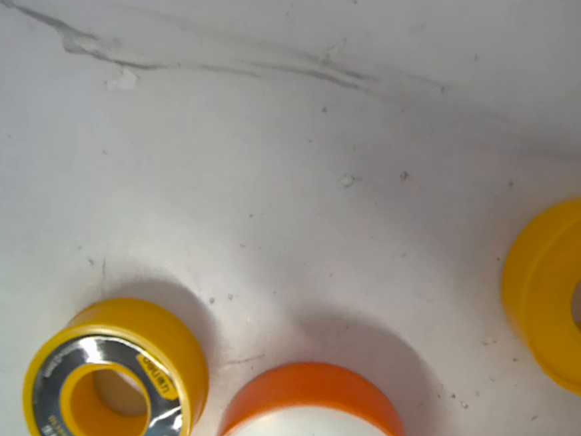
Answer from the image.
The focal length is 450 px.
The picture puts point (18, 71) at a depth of 5.7 inches.
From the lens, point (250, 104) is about 5.6 inches away.
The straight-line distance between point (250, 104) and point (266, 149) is 0.6 inches.
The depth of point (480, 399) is 6.1 inches.
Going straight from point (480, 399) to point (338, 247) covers 2.8 inches.
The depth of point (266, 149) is 5.7 inches.
